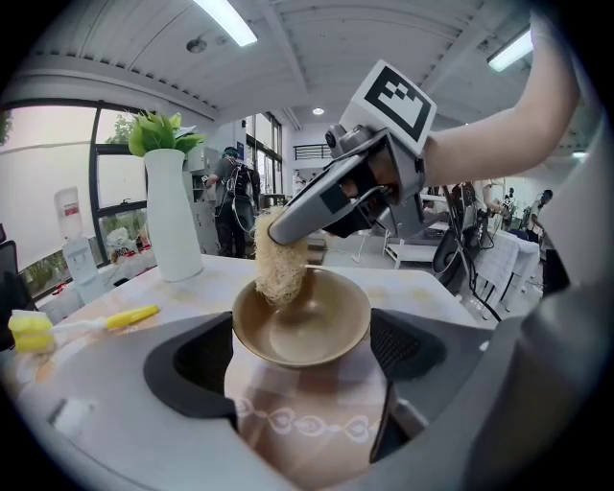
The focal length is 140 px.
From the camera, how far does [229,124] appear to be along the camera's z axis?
2674mm

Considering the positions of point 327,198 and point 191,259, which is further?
point 191,259

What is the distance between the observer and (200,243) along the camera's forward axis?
1.98 meters

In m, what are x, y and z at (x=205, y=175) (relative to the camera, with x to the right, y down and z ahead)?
(-1.584, -1.100, 1.936)

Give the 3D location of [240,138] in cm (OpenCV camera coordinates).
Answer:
(-170.0, -279.6, 316.8)

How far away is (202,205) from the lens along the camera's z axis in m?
1.96

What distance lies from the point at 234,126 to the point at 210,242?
303.6cm

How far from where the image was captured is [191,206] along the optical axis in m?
1.75

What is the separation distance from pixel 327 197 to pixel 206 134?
11.667 feet

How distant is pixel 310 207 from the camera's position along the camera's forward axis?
5.15 inches

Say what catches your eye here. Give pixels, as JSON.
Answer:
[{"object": "small tan bowl", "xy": [301, 324]}, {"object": "scrubber", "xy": [278, 261]}]

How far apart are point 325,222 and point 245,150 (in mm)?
4541

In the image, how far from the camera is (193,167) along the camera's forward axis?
166.3 centimetres

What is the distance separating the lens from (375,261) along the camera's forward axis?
7.052ft

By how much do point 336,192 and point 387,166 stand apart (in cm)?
5.8

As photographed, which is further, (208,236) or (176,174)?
(208,236)

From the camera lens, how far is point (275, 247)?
0.499 feet
